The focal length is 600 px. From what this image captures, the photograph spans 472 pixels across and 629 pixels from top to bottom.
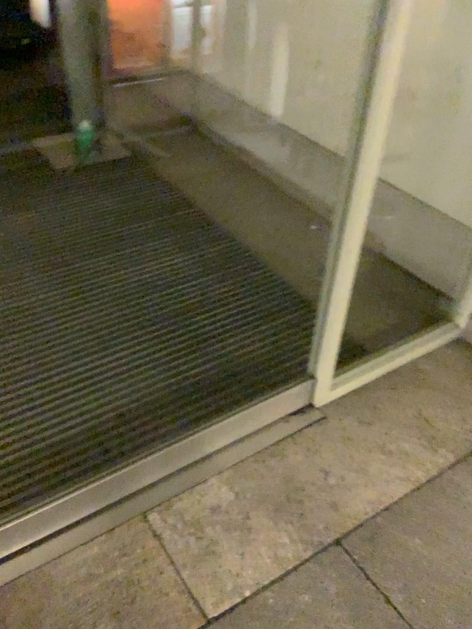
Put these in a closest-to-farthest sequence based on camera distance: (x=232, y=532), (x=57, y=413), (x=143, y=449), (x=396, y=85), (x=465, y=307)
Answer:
(x=396, y=85) < (x=232, y=532) < (x=143, y=449) < (x=57, y=413) < (x=465, y=307)

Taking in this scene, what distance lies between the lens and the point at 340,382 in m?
1.73

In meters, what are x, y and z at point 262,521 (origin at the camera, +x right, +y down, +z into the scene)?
(0.07, 0.51, 1.46)

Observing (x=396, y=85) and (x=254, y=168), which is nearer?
(x=396, y=85)

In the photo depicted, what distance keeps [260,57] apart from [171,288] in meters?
1.34

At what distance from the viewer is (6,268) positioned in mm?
2245

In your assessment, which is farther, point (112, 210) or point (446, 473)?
point (112, 210)

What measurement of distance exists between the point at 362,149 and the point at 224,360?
0.85m

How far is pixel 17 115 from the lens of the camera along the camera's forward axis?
134 inches

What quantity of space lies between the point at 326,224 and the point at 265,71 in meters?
0.84

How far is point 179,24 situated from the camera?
3.39m

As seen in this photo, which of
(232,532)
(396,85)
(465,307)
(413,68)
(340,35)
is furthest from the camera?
(340,35)

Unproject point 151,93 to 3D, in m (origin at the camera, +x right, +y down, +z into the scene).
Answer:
(-0.52, -1.38, 3.72)

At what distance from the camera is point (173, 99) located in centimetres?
361

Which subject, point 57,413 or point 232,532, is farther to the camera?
point 57,413

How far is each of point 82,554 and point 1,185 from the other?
1954 mm

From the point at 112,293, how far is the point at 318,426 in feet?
2.99

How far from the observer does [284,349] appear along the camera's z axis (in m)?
1.97

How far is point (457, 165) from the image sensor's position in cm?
205

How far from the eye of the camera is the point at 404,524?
1.48m

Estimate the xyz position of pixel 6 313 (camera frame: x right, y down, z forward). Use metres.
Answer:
(-0.78, 0.00, 2.05)

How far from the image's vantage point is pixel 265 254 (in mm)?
2425

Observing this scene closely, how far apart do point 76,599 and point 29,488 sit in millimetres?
325
